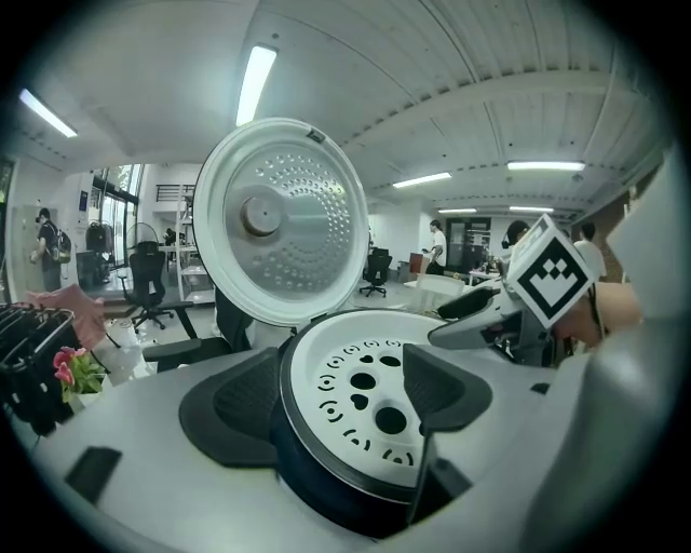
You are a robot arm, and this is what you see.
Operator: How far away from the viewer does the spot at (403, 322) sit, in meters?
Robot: 0.23
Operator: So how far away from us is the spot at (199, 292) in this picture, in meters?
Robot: 2.39
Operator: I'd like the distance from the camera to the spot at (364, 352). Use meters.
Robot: 0.19
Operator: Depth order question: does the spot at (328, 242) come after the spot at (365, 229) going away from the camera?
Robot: no
